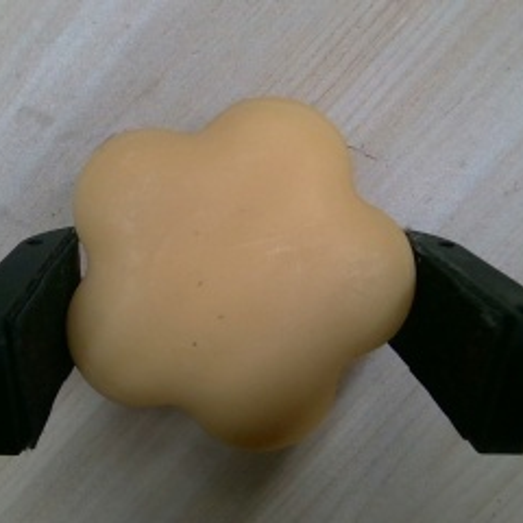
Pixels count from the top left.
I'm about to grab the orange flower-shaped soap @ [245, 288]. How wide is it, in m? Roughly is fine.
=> 0.05 meters
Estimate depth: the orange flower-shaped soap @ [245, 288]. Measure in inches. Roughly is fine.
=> 3 inches
